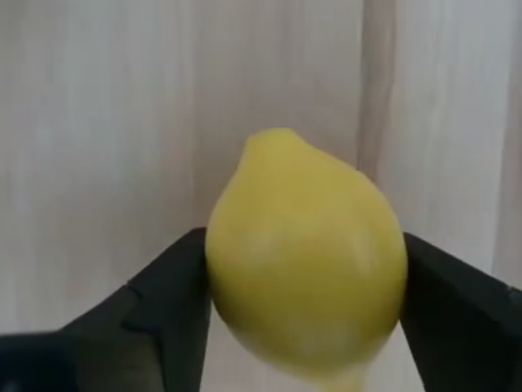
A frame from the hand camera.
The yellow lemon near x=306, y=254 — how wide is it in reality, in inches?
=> around 1.7 in
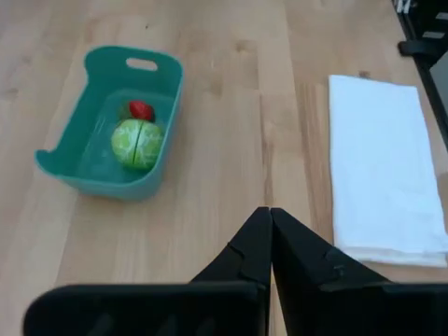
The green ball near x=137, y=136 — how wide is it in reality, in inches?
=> around 1.8 in
